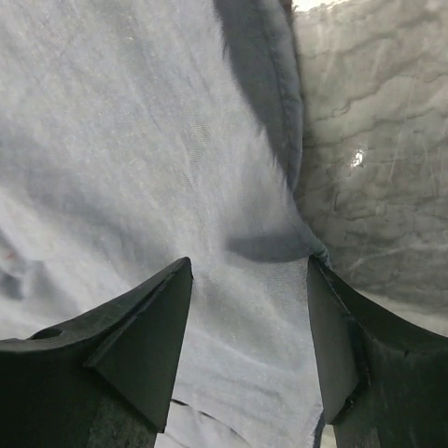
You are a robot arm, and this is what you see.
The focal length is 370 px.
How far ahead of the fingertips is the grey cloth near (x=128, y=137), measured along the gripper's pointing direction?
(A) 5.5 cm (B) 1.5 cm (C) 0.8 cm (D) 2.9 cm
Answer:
(A)
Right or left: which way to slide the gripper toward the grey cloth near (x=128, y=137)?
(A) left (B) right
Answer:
(A)
